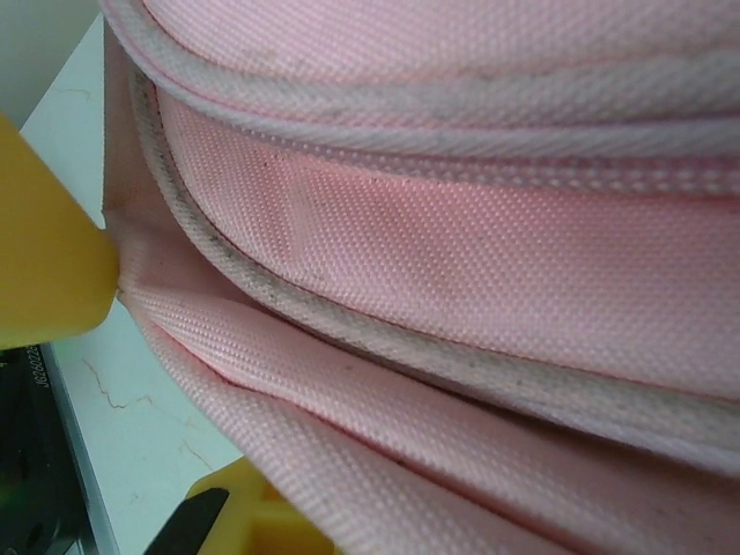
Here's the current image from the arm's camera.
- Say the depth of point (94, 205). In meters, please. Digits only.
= 0.264
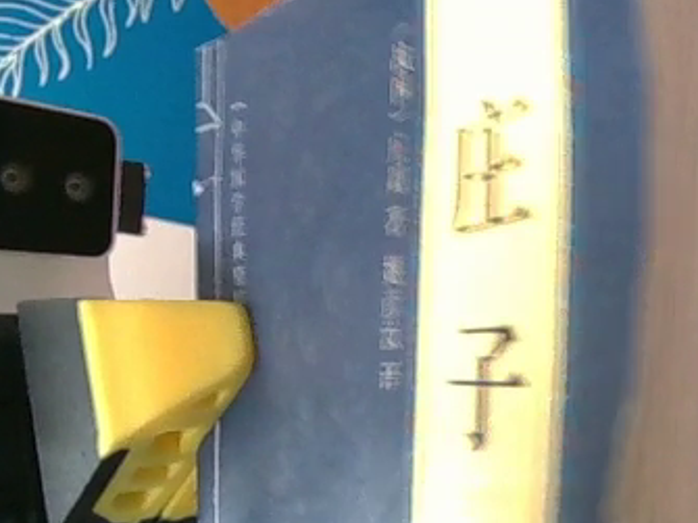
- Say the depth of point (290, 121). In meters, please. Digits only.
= 0.161
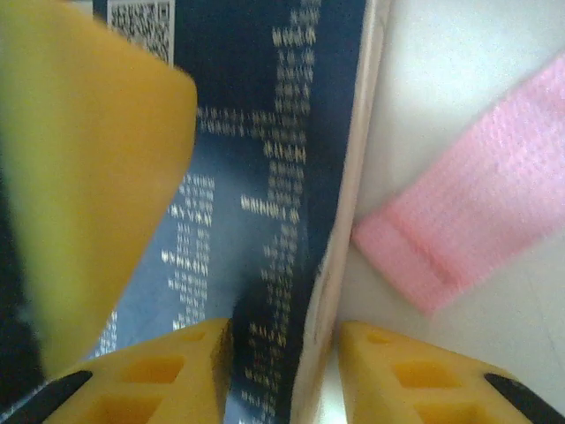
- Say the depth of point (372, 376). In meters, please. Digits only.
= 0.064
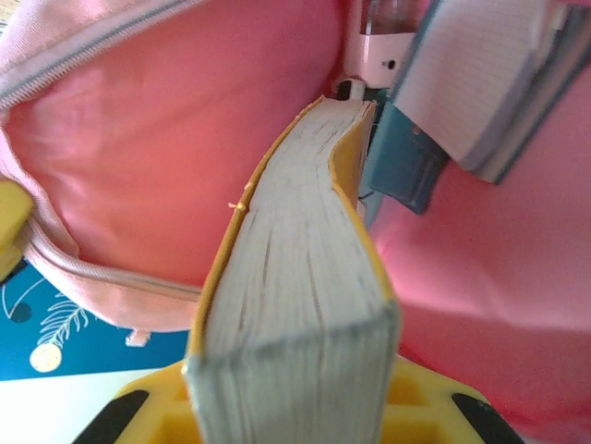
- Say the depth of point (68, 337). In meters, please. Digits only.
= 0.665
